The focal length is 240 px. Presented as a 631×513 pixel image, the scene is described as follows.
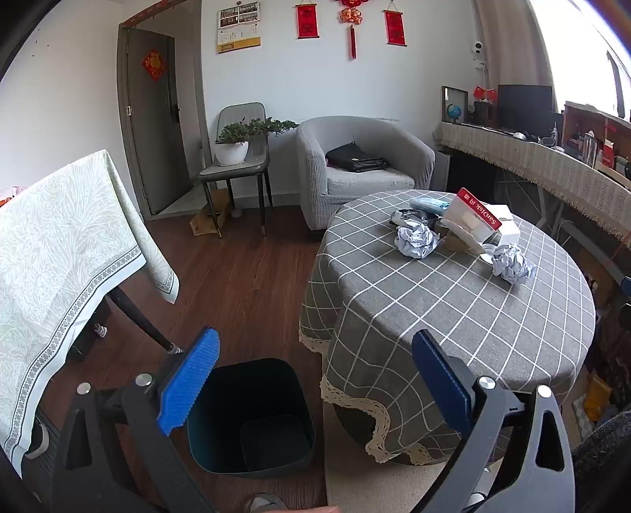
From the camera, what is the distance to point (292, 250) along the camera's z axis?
1.305 meters

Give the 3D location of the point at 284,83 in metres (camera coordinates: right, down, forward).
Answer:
(-0.202, -1.228, 1.333)

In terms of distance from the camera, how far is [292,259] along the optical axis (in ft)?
4.069

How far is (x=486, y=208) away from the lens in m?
0.254

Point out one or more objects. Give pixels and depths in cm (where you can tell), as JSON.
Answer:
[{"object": "opened red-and-white card package", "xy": [471, 221], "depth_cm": 28.5}, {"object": "pale green cloth", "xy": [59, 253]}, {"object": "dark bin", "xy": [252, 418], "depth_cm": 55.7}]

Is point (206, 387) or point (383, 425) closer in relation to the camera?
point (383, 425)

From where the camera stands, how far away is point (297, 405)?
0.512 meters

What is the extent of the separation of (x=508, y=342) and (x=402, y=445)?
0.485ft

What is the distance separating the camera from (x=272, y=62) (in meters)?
1.238

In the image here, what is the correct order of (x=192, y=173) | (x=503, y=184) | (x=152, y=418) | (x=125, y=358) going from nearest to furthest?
(x=152, y=418) < (x=125, y=358) < (x=503, y=184) < (x=192, y=173)

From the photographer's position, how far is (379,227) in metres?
0.365

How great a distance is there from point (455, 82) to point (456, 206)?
1.830m

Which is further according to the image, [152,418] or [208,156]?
[208,156]

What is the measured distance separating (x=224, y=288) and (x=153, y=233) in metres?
1.141

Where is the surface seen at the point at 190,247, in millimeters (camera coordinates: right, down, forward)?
(-784, -88, 1409)

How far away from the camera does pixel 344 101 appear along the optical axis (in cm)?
141.0

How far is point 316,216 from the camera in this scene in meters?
1.214

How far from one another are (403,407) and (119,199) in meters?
0.632
